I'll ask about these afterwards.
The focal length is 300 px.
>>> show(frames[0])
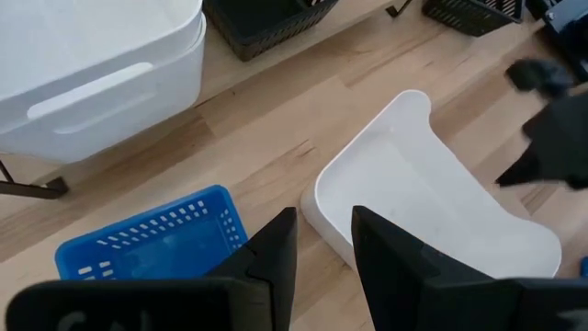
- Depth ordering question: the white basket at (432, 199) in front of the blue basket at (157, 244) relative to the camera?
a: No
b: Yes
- a
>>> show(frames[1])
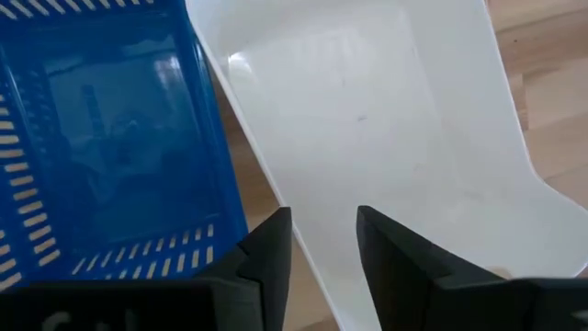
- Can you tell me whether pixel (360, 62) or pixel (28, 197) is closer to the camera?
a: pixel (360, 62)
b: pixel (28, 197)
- b
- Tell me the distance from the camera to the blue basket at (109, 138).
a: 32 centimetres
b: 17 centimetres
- b
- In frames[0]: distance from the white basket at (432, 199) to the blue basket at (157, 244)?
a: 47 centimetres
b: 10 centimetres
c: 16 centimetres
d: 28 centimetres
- d
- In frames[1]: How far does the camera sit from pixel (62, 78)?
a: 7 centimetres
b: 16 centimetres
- b
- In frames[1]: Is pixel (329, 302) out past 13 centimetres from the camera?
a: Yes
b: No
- a
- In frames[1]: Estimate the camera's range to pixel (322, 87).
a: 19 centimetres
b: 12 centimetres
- a
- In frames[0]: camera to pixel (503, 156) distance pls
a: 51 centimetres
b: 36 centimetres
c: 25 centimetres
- b
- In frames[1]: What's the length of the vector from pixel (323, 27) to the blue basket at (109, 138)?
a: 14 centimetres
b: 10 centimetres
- a
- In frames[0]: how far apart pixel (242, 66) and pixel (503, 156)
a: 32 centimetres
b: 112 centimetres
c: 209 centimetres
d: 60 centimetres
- a
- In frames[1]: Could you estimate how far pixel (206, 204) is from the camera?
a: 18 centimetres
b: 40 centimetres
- a
